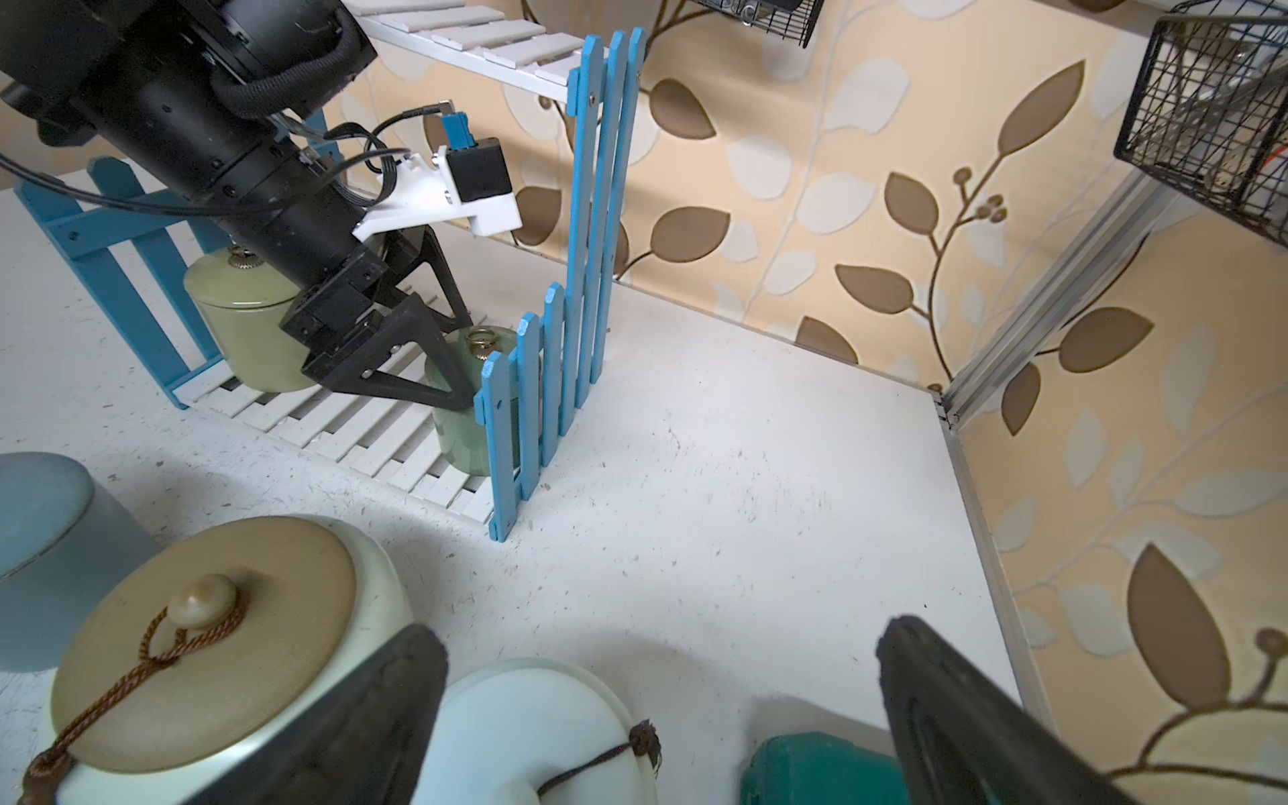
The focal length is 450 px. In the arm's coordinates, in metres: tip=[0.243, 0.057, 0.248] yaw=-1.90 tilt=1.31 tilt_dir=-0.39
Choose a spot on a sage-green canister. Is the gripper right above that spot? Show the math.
Sage-green canister: at (243, 297)
Spot straight below the gripper: (594, 782)
Offset right in the image ≈ -0.278 m
Offset up in the image ≈ 0.245 m
Image right, in the arm's axes = (cos(yaw), sin(yaw)) = (cos(-1.90), sin(-1.90)) = (-0.323, -0.946)
Image up, in the arm's axes = (-sin(yaw), cos(yaw)) = (0.946, -0.323)
Move = offset right · image right + offset up · image up = -0.278 · (-0.323, -0.946) + 0.245 · (0.946, -0.323) = (0.322, 0.184) m
Target = tip + move = (0.243, 0.057) + (0.322, 0.184) = (0.565, 0.241) m
Distance to move = √(0.322² + 0.184²) = 0.371 m
Lined up (within 0.02 m)? 0.371 ≥ 0.02, so no
